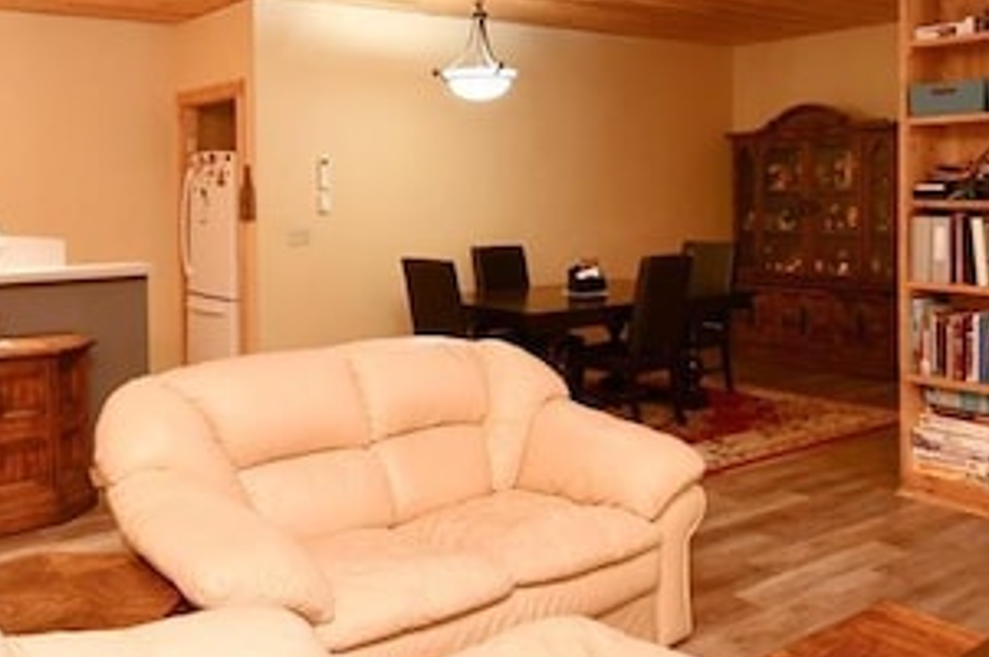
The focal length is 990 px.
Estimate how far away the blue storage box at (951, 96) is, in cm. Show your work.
Opposite edges: (907, 101), (986, 96)
True size ≈ 35.3 cm
Size in the image = √((986 - 907)² + (101 - 96)²) = 79 px
Depth = focal length · true size / size in the image = 990 · 35.3 / 79 = 442.4 cm
